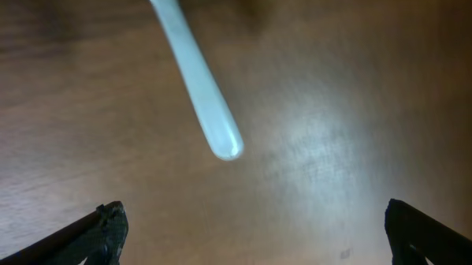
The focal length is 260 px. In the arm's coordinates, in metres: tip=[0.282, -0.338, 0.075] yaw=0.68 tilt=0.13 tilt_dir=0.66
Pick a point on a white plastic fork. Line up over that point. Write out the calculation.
White plastic fork: at (221, 132)
Spot straight below the gripper: (235, 127)
Gap right in the image ≈ -0.010 m
Gap up in the image ≈ -0.002 m
Image right, in the arm's axes = (cos(yaw), sin(yaw)) = (cos(0.68), sin(0.68)) = (0.778, 0.629)
Image up, in the arm's axes = (-sin(yaw), cos(yaw)) = (-0.629, 0.778)
Move = gap right · image right + gap up · image up = -0.010 · (0.778, 0.629) + (-0.002) · (-0.629, 0.778) = (-0.007, -0.008) m
New position = tip + move = (0.282, -0.338) + (-0.007, -0.008) = (0.275, -0.346) m
Length of the move = √((-0.007)² + (-0.008)²) = 0.011 m
Already lined up (within 0.02 m)? 0.011 < 0.02, so yes
